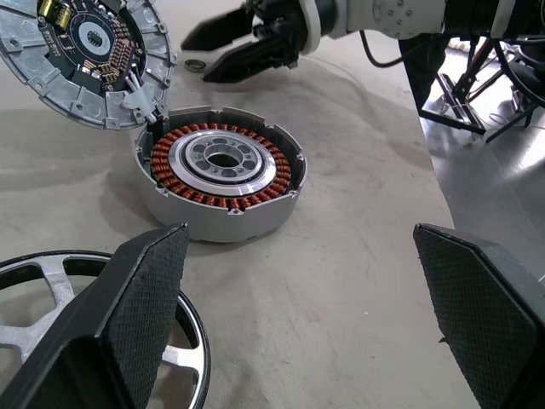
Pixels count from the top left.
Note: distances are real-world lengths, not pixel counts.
- the spot at (460, 348) to the spot at (318, 158) straight line: 19.8 cm
- distance from camera to the spot at (246, 247): 18.5 cm
- the spot at (94, 123) camera range: 16.5 cm
